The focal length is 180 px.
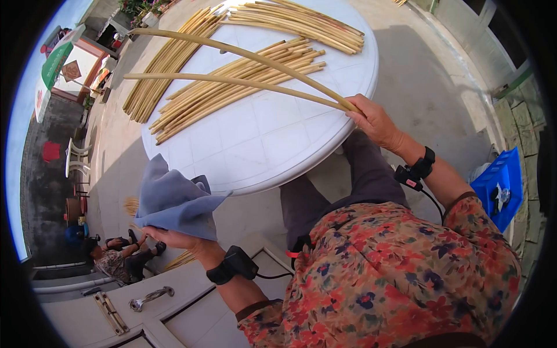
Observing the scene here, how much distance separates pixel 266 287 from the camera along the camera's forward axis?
0.846 metres

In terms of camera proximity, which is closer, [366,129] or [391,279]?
[391,279]

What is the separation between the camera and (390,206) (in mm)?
317

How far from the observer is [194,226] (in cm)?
27.8

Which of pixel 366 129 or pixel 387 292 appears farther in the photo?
pixel 366 129

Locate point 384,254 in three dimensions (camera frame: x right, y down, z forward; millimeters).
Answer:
(139, 108, 185)

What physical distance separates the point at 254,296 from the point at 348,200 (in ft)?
1.151

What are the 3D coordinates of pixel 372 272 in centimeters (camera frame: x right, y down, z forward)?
(11.1, 11.9, 16.7)

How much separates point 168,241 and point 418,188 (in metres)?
0.495

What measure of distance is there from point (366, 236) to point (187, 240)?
0.956 feet

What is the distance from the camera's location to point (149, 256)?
1.272m

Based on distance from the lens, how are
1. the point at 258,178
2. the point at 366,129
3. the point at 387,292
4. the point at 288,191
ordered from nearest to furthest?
the point at 387,292 < the point at 366,129 < the point at 258,178 < the point at 288,191

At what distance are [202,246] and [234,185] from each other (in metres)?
0.163

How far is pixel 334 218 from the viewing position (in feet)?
1.366

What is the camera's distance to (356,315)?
131mm

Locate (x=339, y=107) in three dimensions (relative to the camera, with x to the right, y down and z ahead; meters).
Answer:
(0.110, -0.119, 0.298)

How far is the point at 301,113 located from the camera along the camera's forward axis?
370mm

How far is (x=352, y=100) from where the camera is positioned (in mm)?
283

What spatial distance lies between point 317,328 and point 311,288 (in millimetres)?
70

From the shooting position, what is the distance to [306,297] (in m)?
0.202

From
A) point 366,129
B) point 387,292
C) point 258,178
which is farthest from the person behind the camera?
point 258,178

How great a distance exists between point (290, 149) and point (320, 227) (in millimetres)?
214
